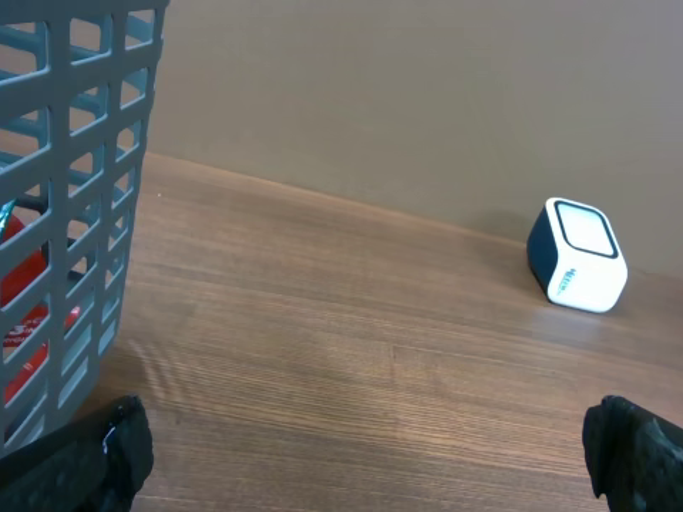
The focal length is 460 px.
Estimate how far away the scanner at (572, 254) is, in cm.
54.0
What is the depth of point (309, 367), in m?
0.352
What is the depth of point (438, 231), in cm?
62.3
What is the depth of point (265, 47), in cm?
53.6
